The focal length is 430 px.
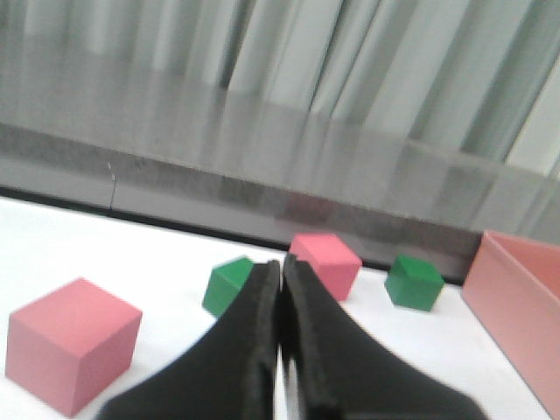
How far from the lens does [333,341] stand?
7.6 cm

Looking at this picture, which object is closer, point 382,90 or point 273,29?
point 273,29

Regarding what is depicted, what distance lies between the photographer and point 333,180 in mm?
617

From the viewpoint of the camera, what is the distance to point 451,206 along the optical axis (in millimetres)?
660

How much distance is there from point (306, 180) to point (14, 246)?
346 mm

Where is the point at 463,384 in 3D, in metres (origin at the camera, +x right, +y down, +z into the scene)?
(0.185, 0.197, 0.439)

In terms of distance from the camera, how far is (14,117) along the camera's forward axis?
500mm

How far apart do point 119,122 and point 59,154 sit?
0.370 feet

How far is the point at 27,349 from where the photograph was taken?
0.944 ft

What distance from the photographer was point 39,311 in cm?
29.5

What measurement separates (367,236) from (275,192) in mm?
143

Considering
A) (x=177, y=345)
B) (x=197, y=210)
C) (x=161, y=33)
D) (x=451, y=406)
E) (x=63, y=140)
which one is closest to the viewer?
(x=451, y=406)

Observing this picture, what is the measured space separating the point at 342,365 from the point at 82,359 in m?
0.258

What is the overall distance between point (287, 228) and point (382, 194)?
15.5cm

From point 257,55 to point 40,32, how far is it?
1.695 ft

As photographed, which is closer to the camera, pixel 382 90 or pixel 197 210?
pixel 197 210

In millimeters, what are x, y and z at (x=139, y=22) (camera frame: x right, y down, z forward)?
(-350, -417, 1072)

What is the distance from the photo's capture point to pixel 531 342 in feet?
1.531

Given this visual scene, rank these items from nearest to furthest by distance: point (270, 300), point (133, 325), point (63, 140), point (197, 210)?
point (270, 300), point (133, 325), point (63, 140), point (197, 210)

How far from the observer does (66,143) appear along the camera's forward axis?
0.493 metres

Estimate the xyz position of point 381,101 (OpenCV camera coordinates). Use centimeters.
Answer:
(28.3, -25.0, 120.2)

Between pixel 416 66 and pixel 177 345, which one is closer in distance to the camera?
pixel 177 345

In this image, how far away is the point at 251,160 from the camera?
60.1 cm
